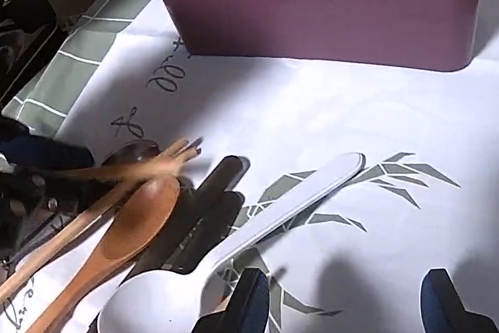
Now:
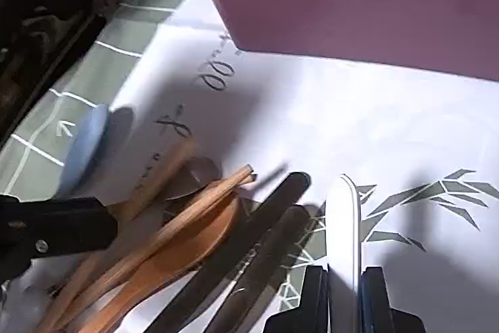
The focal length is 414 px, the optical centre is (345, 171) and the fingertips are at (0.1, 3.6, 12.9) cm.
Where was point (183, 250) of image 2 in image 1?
[129, 238]
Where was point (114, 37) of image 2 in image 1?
[74, 47]
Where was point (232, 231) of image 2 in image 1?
[173, 219]
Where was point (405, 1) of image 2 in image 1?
out of view
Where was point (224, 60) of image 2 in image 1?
[176, 64]
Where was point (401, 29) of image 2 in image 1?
[341, 23]
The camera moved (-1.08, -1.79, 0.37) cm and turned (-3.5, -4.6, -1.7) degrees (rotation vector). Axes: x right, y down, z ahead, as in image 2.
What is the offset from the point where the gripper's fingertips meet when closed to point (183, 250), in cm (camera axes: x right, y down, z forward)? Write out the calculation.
Same point in image 1: (129, 238)
Lens distortion: large, but it has little effect on this depth
Corrected for the turn = (129, 238) rotated by (3.5, 4.6, 1.7) degrees = (170, 205)
Parallax in y = 205 - 250 = -45 px
Pixels from centre = 205 - 171 = 34 px
Depth = (focal length * move down - pixels from centre * move ahead) / parallax = (414 * (-1.79) - 34 * 0.37) / (-45) = (-741.06 - 12.58) / (-45) = -753.64 / (-45) = 16.7 cm
Right of the camera: about -7.0 cm
Down from the camera: about 3.4 cm
Offset = (right, down, depth) - fingertips = (-7.0, 3.4, 16.7) - (0.1, 3.6, 12.9) = (-7.1, -0.2, 3.8) cm
Is that point where the fingertips would close? no
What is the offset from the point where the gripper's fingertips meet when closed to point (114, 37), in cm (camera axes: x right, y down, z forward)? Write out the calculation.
Same point in image 1: (74, 47)
Lens distortion: too large to triangulate
Depth by eye: about 27.0 cm
Right of the camera: about -17.7 cm
Down from the camera: about -10.3 cm
Offset = (right, down, depth) - fingertips = (-17.7, -10.3, 27.0) - (0.1, 3.6, 12.9) = (-17.8, -13.9, 14.1) cm
Is that point where the fingertips would close? no
